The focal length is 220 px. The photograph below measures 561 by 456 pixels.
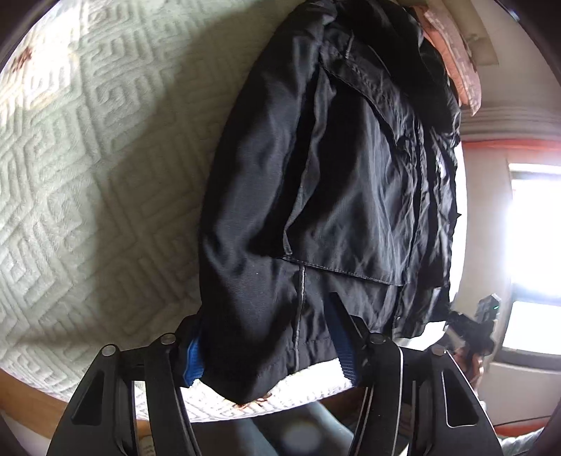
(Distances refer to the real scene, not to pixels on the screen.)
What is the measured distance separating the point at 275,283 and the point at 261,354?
4.1 cm

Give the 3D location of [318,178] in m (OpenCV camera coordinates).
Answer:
(0.028, -0.040, 0.136)

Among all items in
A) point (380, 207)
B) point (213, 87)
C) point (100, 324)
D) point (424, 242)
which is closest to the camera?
point (100, 324)

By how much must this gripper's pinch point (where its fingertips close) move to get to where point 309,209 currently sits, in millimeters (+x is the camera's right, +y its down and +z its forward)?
(21, -54, 3)

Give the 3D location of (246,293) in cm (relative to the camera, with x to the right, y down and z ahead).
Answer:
(-1.5, 2.7, 10.6)

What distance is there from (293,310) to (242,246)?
0.173 ft

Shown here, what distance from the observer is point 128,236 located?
9.9cm

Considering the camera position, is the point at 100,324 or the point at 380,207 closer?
the point at 100,324

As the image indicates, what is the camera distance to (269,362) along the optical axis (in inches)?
4.08

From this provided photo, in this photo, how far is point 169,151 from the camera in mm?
106

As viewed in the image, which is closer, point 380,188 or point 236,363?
point 236,363

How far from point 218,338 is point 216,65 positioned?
0.549 feet

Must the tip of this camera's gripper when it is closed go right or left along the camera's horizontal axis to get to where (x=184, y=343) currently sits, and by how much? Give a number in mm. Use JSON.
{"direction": "left", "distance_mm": 35}

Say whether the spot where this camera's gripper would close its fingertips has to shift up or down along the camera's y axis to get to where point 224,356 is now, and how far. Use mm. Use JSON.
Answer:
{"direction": "down", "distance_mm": 22}

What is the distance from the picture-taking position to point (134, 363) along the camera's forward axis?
2.40 inches

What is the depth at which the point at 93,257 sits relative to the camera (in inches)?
3.47

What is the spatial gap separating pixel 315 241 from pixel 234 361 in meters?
0.084

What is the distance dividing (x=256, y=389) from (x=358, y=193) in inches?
5.45

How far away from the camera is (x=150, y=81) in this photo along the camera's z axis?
0.088 metres

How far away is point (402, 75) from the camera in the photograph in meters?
0.189

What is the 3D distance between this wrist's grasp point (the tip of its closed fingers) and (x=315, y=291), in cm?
2.8

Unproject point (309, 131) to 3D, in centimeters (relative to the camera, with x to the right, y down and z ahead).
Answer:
(2.2, -7.1, 12.8)

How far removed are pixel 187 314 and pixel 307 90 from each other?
0.555 ft

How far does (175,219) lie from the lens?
0.114 metres

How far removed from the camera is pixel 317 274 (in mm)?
141

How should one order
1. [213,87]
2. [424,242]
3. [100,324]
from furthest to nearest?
1. [424,242]
2. [213,87]
3. [100,324]
